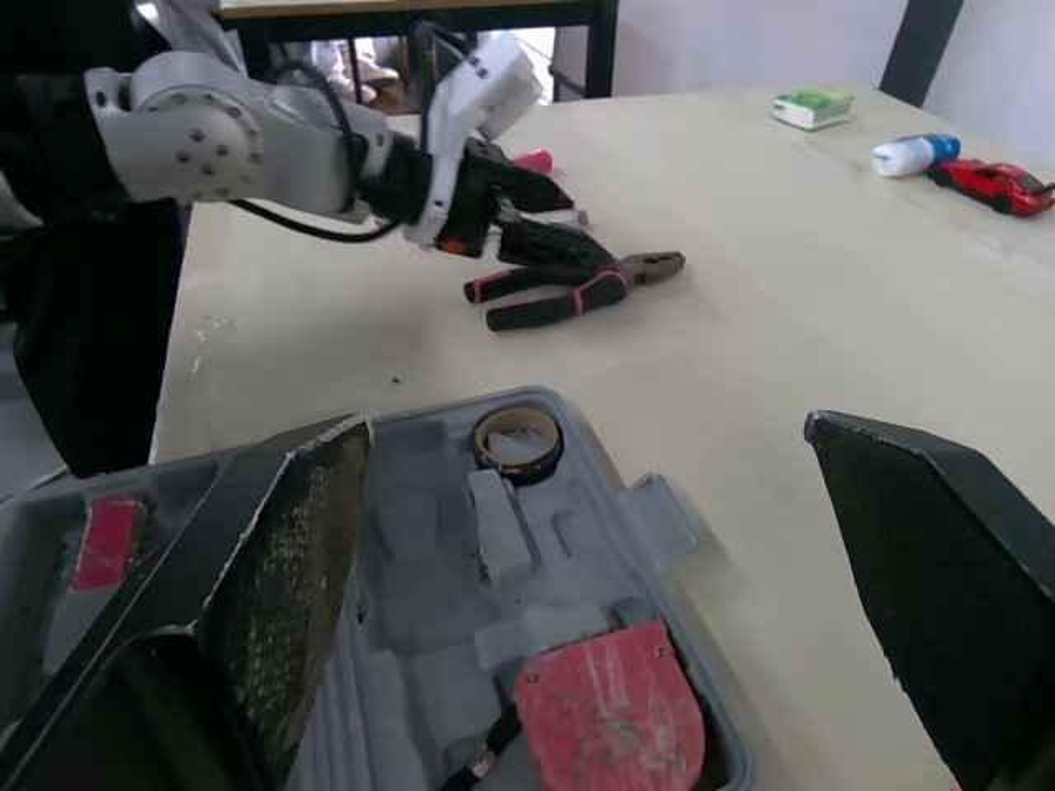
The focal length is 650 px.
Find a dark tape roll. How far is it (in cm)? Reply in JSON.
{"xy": [521, 419], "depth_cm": 32.7}
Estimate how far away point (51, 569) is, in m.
0.251
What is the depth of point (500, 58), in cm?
32.4
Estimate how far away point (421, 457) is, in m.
0.307
